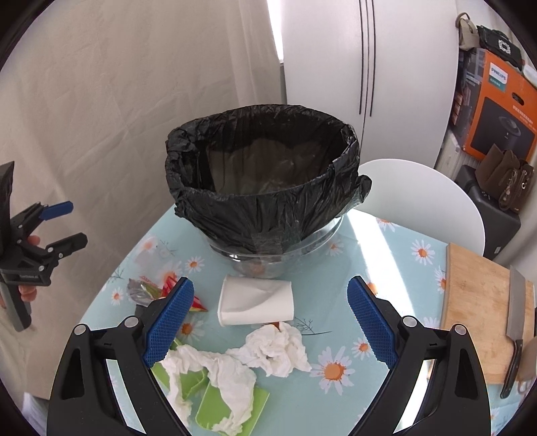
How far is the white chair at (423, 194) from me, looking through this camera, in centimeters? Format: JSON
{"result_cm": 35.8}
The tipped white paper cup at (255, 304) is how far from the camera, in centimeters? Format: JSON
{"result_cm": 23.0}
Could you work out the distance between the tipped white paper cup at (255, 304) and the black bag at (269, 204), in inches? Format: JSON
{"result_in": 5.0}
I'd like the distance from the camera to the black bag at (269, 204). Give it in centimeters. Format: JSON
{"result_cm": 17.1}
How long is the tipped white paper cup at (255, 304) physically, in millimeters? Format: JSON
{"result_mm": 88}
